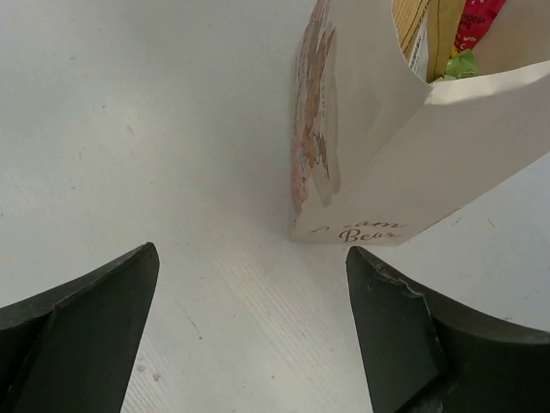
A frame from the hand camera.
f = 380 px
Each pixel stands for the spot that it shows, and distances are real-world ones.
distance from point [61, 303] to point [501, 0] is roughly 353mm
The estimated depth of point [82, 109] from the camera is 380mm.
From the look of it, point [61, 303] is 85mm from the camera.
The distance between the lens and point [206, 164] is 382mm.
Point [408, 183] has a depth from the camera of 203mm.
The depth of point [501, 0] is 293mm.
